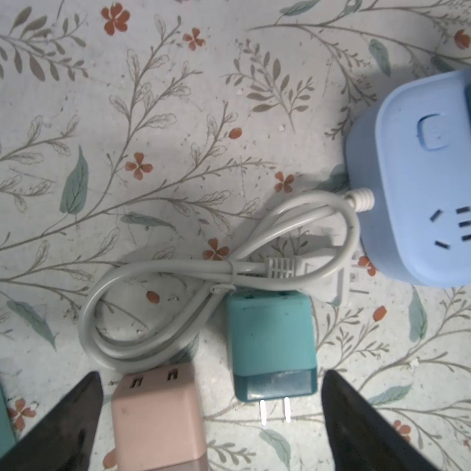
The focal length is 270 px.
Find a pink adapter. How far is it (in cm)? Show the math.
Pixel: (159, 434)
Endpoints: (113, 425), (202, 416)
Size in pixels = √((202 − 113)² + (425 − 416)²) = 89 px
Real size ≈ 4.1 cm
Distance from the camera = focal length × real size ÷ size in pixels = 270 × 4.1 ÷ 89 = 12.4 cm
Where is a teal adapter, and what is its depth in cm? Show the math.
Pixel: (269, 321)
Endpoints: (229, 350), (315, 343)
Size in pixels = √((315 − 229)² + (350 − 343)²) = 86 px
Real size ≈ 4.2 cm
Distance from the camera = focal length × real size ÷ size in pixels = 270 × 4.2 ÷ 86 = 13.2 cm
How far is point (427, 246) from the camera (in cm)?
12.8
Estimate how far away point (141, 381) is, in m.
0.134
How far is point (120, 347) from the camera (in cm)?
14.4
